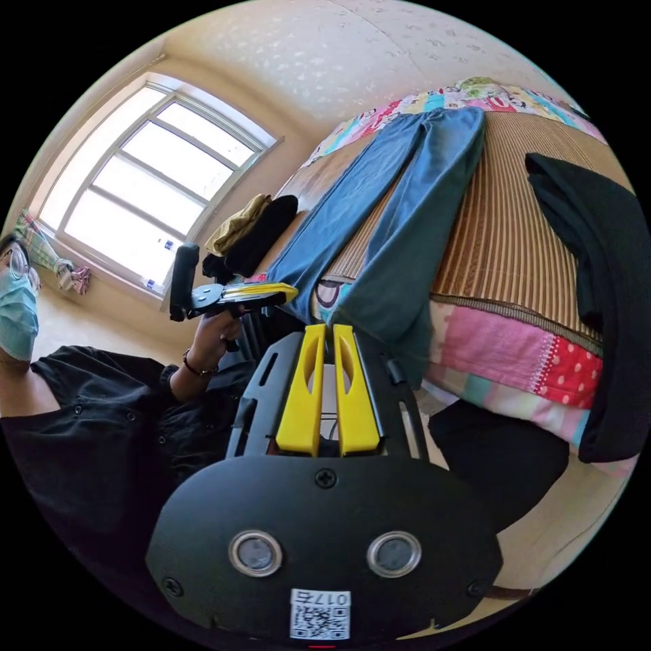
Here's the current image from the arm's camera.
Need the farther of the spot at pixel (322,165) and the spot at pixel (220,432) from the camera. the spot at pixel (322,165)
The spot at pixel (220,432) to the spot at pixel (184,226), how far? about 161.7 cm
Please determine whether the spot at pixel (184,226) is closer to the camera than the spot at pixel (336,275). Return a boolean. false
